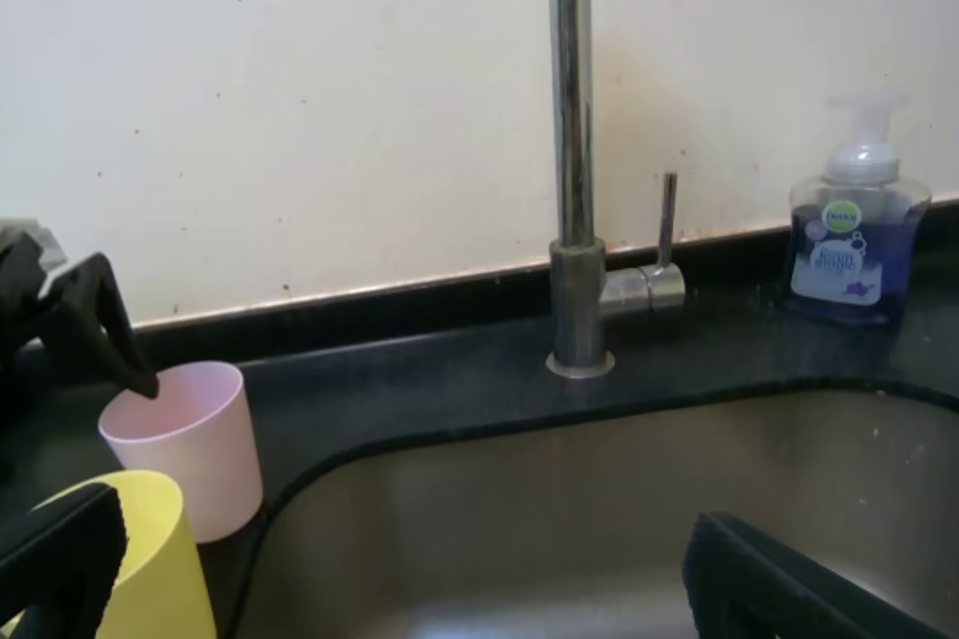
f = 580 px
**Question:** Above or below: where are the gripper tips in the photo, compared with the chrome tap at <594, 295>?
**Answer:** below

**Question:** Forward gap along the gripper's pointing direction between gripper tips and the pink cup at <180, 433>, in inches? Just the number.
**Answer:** 6.3

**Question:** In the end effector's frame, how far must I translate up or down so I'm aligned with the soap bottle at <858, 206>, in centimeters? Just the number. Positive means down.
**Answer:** 3.9

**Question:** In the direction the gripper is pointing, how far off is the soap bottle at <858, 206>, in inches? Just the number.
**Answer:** 12.7

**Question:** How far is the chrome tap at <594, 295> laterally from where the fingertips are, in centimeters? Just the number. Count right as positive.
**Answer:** 12.3

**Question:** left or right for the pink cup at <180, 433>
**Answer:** left

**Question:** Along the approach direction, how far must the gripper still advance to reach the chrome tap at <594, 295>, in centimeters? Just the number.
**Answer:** 28.8

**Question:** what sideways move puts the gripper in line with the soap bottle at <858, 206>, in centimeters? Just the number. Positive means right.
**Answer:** 30.4

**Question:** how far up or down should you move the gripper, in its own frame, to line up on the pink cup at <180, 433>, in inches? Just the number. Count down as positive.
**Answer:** 4.4

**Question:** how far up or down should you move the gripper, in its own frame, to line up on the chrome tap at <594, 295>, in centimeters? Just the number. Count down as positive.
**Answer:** 9.2

